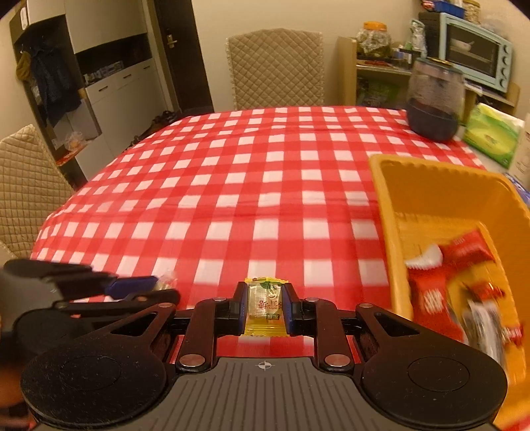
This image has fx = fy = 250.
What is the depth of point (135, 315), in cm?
7.9
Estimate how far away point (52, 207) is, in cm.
69.8
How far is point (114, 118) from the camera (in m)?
1.893
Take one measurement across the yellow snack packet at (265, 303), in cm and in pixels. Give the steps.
Actual size ≈ 3.5 cm
Opposite edges: (265, 337), (266, 277)
Size in pixels = √((266 − 265)² + (337 − 277)²) = 60 px
